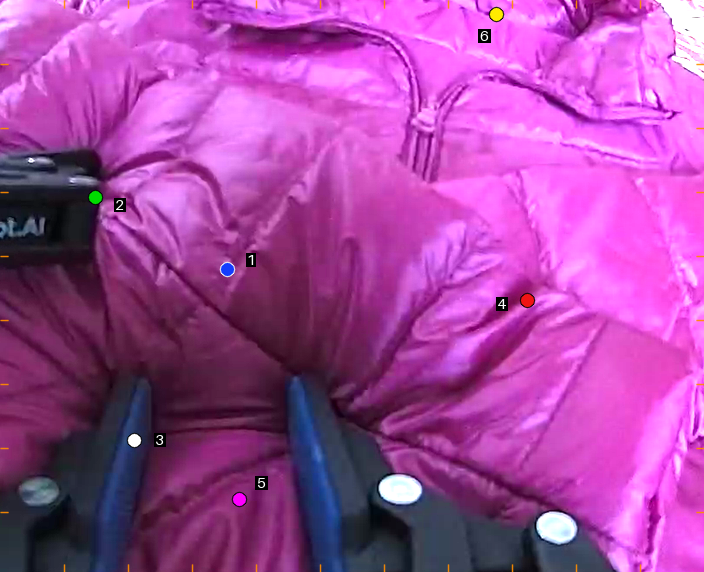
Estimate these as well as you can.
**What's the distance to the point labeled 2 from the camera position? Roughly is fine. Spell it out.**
Ten centimetres

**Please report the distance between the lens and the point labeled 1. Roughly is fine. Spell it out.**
Eleven centimetres

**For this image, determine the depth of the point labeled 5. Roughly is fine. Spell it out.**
Ten centimetres

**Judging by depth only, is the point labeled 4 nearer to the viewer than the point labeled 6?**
Yes

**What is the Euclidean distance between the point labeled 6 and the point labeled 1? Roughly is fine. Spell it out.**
Twenty-three centimetres

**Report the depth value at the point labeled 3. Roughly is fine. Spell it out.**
Nine centimetres

